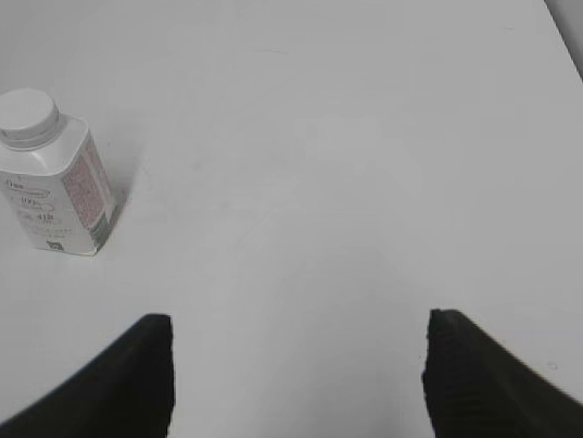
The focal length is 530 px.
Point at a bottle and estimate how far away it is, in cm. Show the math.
Pixel: (54, 196)
Endpoints: (3, 94), (100, 248)
Size in the image = sqrt((100 - 3)^2 + (248 - 94)^2) = 182 px
Actual size ≈ 12.7 cm
Depth = focal length * actual size / size in the image = 530 * 12.7 / 182 = 37.0 cm
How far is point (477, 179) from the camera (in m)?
0.48
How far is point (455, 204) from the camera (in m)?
0.46
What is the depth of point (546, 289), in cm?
41.8
